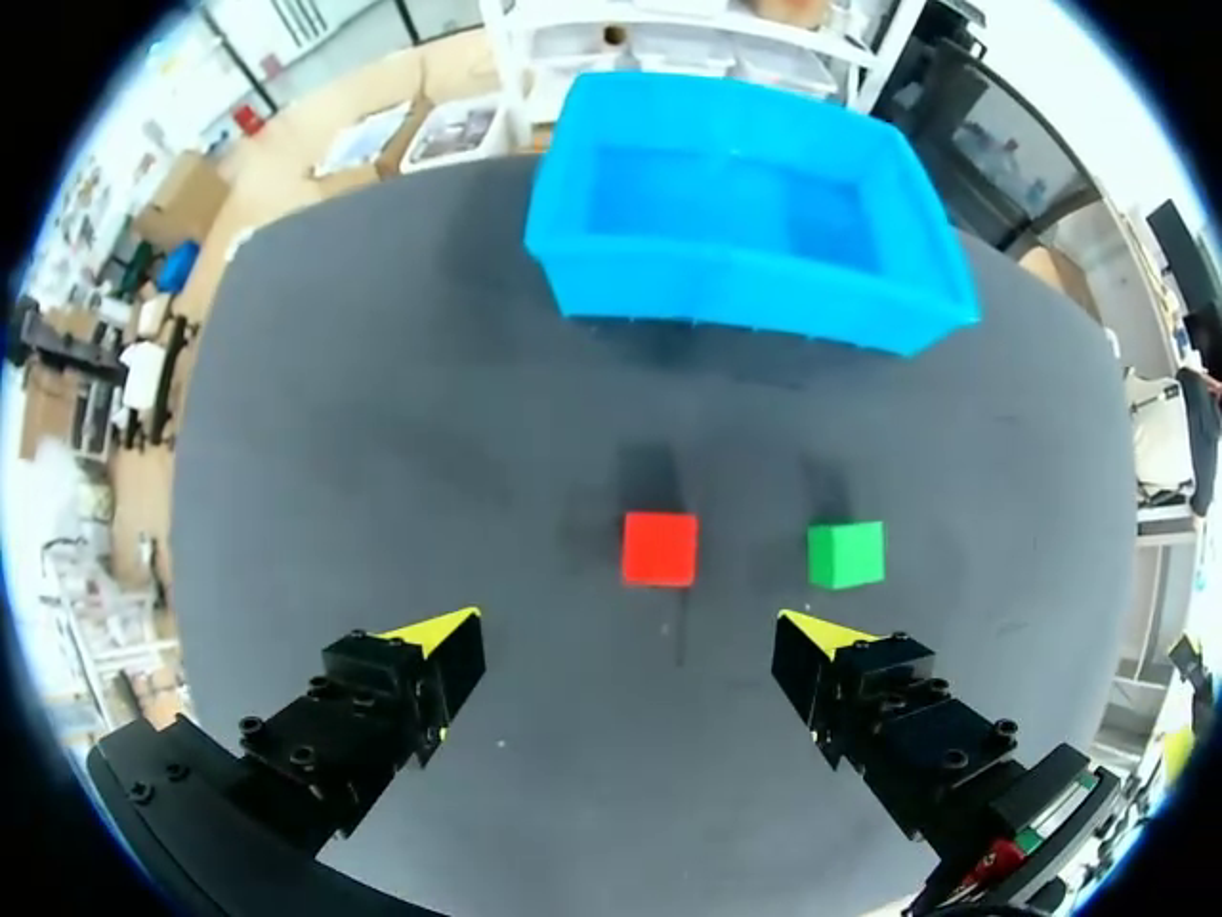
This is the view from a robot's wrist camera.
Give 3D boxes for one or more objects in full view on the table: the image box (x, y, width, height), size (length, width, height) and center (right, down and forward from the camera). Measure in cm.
green cube: [808, 522, 78, 68], [3.4, 3.0, 3.0], [11.8, 4.8, 17.6] cm

